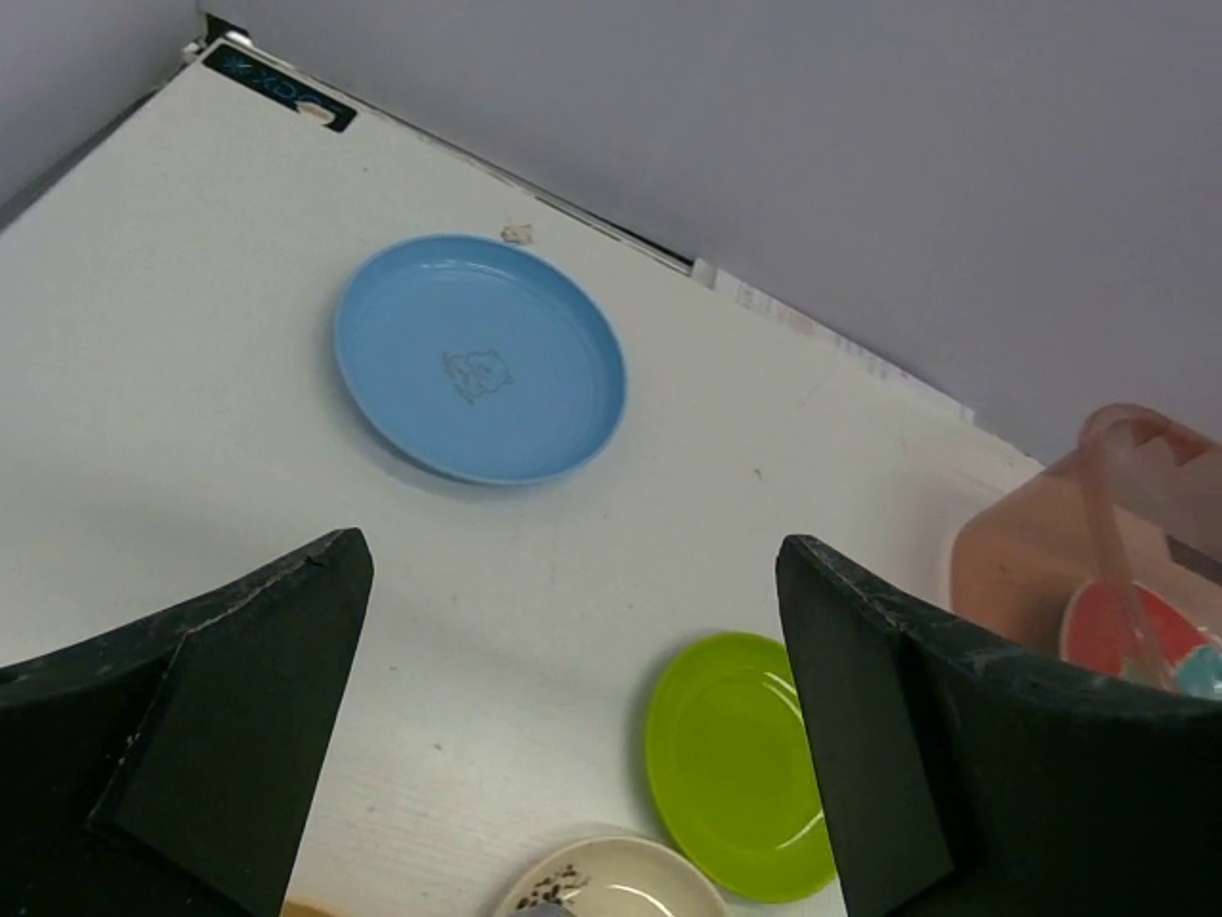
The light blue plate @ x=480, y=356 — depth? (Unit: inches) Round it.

about 20 inches

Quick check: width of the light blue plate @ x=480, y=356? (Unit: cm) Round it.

about 19 centimeters

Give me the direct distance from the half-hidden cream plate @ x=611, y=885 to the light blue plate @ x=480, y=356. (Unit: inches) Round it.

about 13 inches

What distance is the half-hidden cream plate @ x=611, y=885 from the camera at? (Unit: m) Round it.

about 0.39 meters

